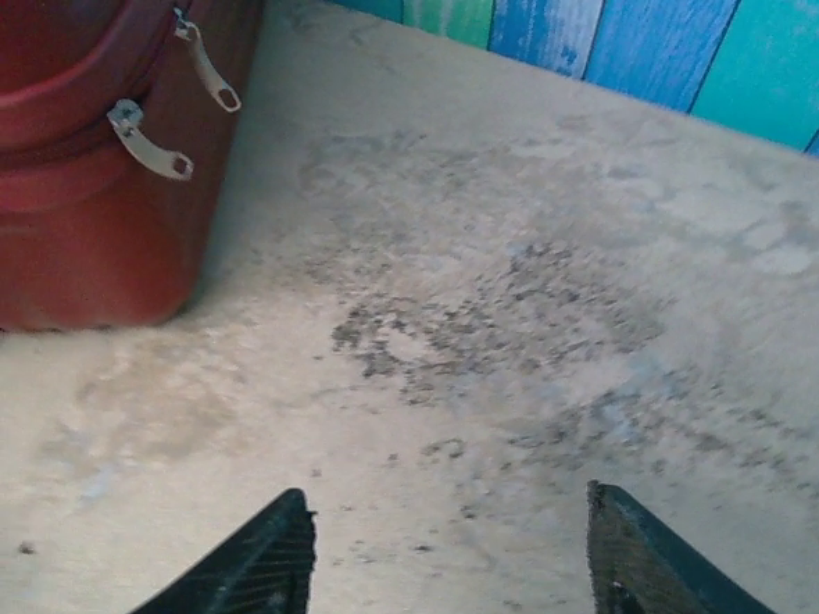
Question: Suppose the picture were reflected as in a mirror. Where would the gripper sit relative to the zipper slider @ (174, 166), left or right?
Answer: left

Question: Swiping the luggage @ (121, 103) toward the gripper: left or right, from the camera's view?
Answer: right

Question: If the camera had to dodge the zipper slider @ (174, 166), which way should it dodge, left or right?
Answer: right

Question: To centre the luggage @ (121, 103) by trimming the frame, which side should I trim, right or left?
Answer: right

